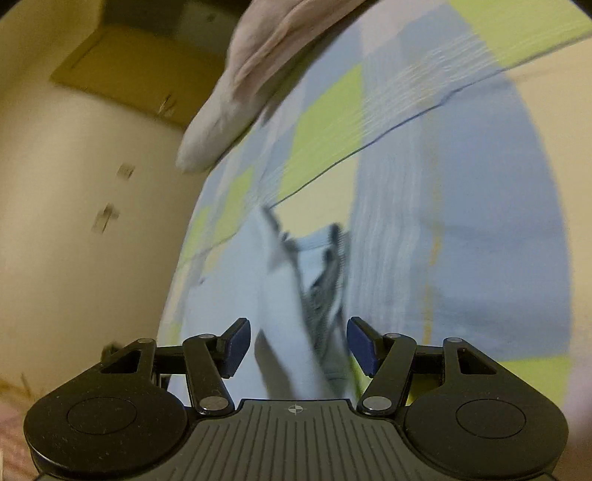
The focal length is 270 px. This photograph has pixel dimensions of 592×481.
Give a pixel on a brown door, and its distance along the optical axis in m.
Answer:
(128, 73), 1.484 m

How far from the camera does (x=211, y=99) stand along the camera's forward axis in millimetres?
767

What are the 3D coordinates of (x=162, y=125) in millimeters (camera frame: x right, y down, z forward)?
(-938, -831, 1678)

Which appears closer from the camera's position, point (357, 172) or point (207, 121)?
point (357, 172)

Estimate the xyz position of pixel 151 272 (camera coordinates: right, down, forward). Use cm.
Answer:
(-88.1, 18.7, 151.4)

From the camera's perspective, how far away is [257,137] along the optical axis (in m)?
0.605

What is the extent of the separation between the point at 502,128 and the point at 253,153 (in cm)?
52.8

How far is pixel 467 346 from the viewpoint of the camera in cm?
7.8

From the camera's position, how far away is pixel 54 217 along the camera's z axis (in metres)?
1.190

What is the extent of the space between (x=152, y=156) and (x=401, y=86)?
1.809 metres

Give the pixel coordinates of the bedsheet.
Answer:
(463, 241)

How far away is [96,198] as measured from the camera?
1.366 m

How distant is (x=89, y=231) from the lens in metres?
1.317

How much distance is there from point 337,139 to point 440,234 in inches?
7.43

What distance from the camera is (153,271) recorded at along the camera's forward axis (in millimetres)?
1522

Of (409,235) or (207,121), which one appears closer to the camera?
(409,235)

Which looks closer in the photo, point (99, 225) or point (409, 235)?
point (409, 235)

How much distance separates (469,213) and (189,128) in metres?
0.972

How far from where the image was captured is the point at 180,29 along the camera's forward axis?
2296mm
